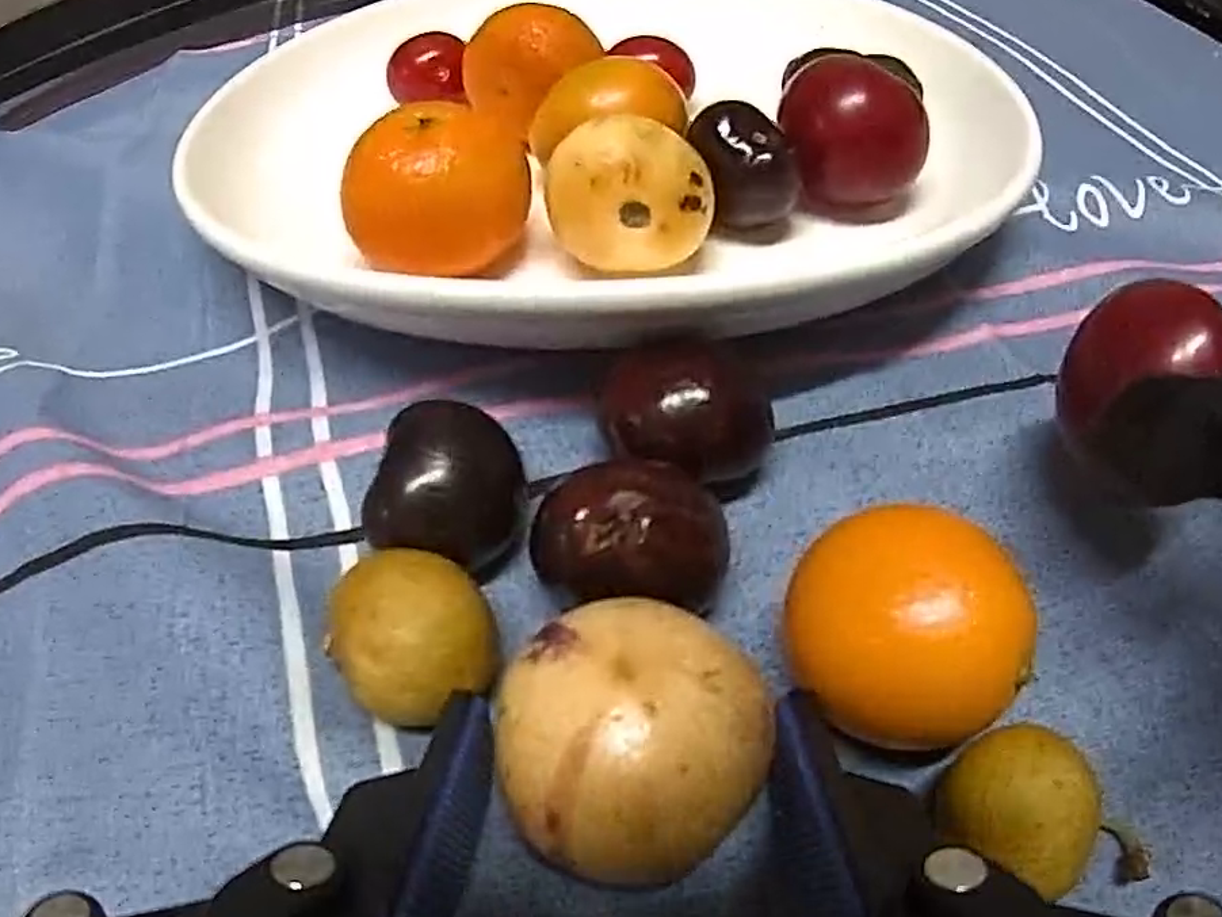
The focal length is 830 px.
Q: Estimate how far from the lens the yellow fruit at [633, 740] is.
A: 10.1 centimetres.
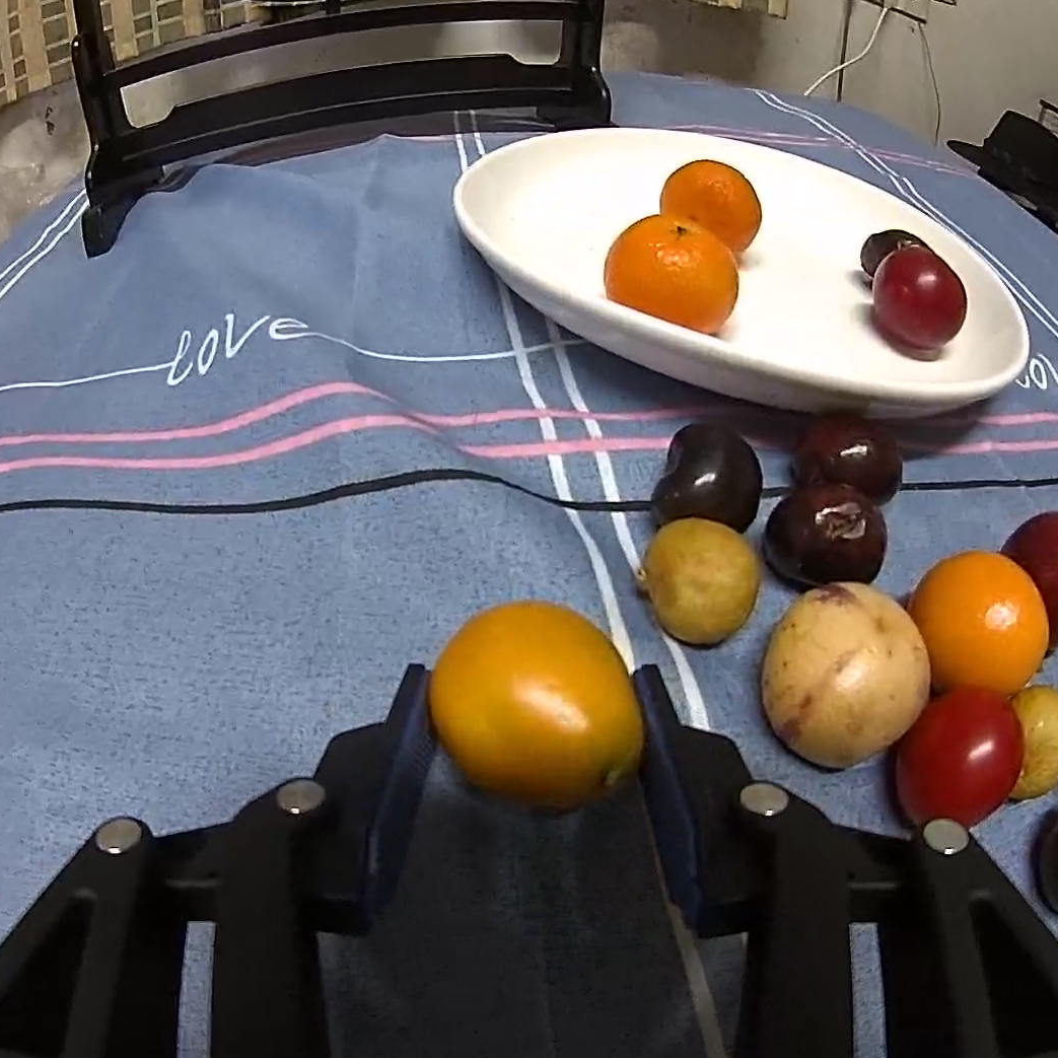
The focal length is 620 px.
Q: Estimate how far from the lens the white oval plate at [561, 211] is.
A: 26.8 centimetres.
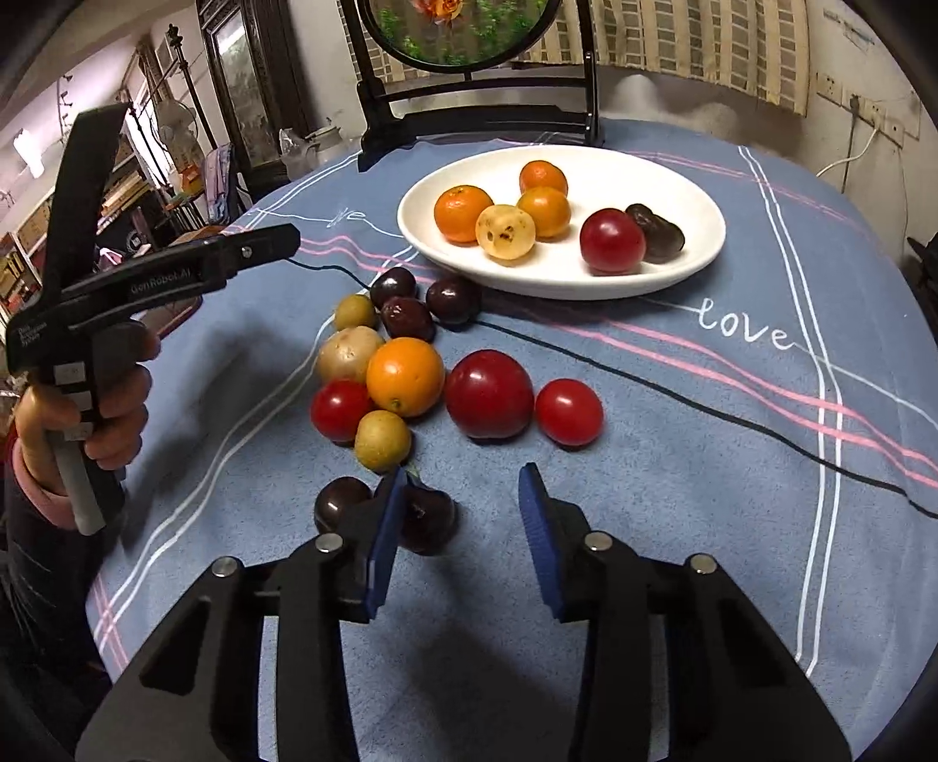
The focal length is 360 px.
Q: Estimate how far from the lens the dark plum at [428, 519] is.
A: 12.5 centimetres.
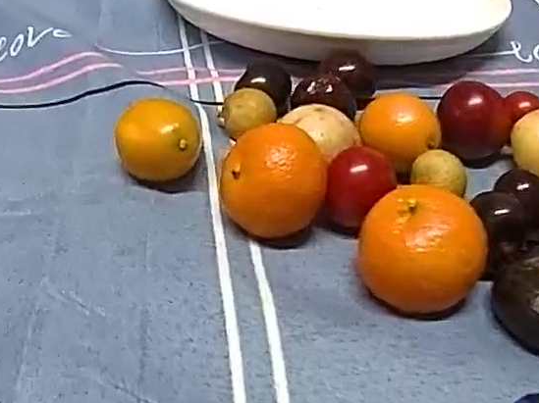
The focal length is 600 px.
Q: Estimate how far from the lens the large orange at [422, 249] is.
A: 19.1 centimetres.
